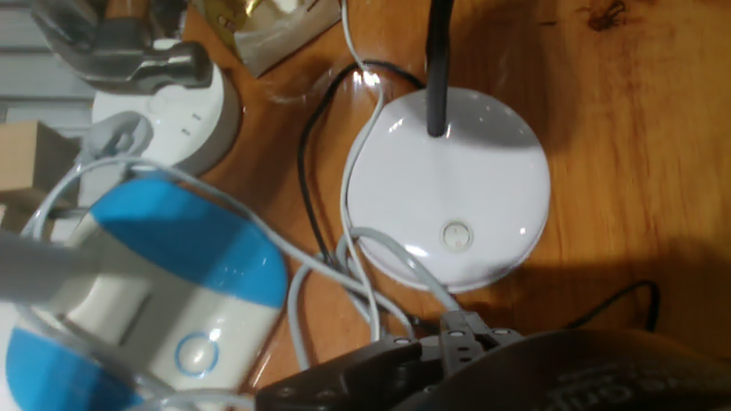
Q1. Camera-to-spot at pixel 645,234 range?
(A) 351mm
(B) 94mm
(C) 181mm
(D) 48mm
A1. (A)

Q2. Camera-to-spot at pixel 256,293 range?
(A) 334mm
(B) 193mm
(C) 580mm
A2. (A)

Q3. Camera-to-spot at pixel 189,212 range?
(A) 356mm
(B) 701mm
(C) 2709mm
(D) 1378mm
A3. (A)

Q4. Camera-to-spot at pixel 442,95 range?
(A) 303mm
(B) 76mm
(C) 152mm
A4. (A)

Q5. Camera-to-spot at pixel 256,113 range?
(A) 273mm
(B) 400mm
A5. (B)

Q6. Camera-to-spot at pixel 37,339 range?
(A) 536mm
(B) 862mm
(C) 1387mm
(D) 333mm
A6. (D)

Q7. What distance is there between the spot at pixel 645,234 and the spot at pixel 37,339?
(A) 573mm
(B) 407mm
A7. (B)

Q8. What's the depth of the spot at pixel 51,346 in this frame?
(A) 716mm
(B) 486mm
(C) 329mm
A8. (C)

